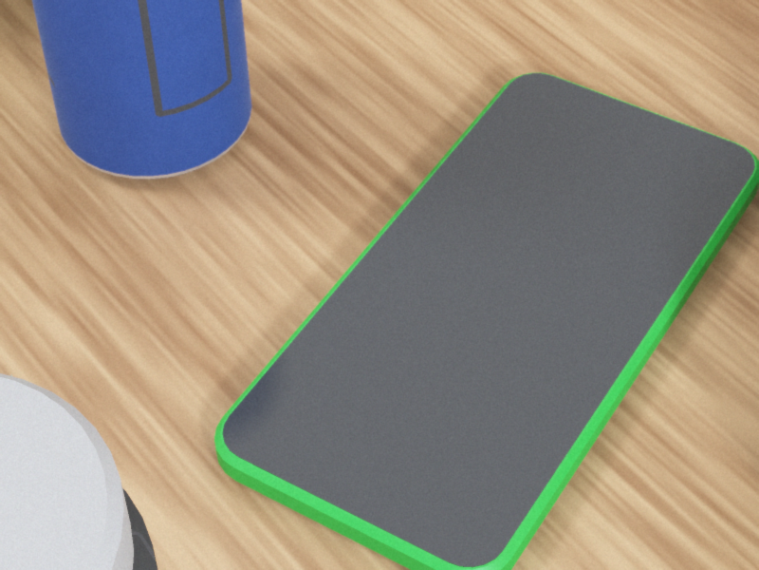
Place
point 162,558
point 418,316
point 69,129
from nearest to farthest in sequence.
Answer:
1. point 162,558
2. point 418,316
3. point 69,129

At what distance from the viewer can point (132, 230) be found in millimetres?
434

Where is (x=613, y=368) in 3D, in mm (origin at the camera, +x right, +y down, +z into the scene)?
(55, 19, 389)

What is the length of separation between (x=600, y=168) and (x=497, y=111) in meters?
0.03

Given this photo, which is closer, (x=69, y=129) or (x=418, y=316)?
(x=418, y=316)

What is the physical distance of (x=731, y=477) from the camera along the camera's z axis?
377mm

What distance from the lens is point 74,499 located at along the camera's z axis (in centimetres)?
23.1

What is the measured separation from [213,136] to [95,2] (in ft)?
0.18

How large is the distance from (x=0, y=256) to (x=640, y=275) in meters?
0.16

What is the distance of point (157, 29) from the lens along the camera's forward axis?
1.333ft

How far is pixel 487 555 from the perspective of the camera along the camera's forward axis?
1.163 ft

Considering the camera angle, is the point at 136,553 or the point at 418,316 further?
the point at 418,316

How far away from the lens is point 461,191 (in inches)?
16.92

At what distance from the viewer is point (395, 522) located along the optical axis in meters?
0.36

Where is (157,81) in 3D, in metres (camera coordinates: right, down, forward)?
(-0.056, -0.051, 0.417)

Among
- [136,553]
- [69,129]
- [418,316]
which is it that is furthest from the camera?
[69,129]

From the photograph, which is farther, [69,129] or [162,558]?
[69,129]

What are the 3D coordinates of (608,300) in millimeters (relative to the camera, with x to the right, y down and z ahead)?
(56, 4, 403)

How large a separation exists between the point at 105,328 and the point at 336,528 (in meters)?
0.09

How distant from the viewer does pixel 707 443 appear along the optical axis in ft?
1.26

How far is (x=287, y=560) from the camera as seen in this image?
0.36m

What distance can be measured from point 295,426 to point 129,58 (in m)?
0.10

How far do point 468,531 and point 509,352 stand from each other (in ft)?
0.17
